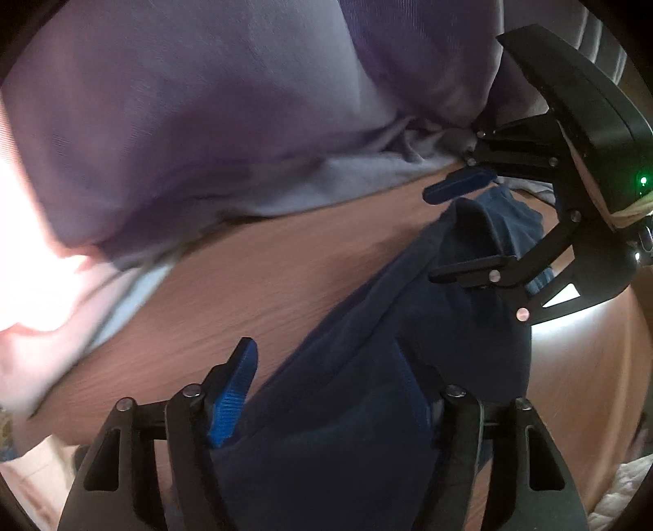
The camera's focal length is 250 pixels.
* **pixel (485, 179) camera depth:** 13 centimeters.
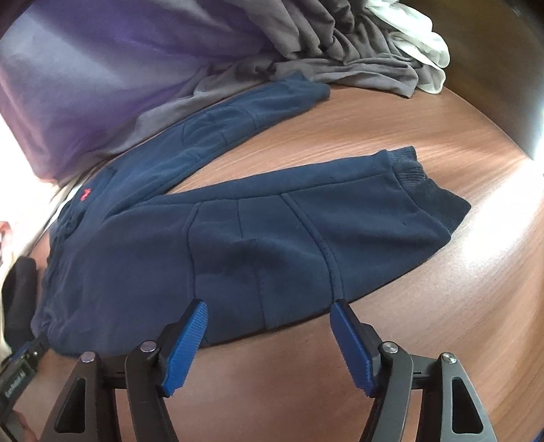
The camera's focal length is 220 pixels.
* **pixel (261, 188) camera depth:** 15 centimeters.
